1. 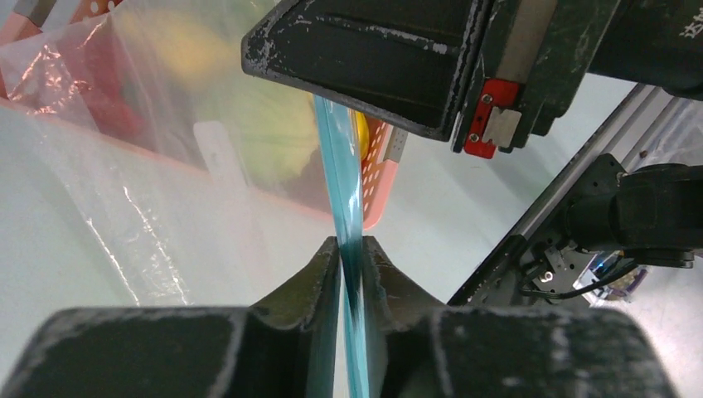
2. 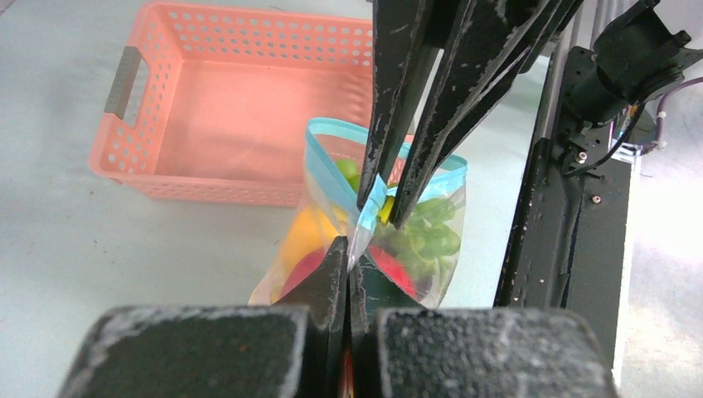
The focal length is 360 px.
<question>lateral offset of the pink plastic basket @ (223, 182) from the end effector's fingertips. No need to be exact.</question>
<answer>Measured left/right from the fingertips, the pink plastic basket @ (223, 182) sits 116 millimetres to the left.</answer>
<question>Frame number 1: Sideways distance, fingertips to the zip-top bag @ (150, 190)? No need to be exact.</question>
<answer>The left/right displacement of the zip-top bag @ (150, 190) relative to the tool tip is 186 millimetres to the left.</answer>
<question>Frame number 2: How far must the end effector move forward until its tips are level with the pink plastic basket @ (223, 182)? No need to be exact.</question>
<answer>Depth-wise, along the approach, the pink plastic basket @ (223, 182) lies in front of the fingers by 139 millimetres.</answer>
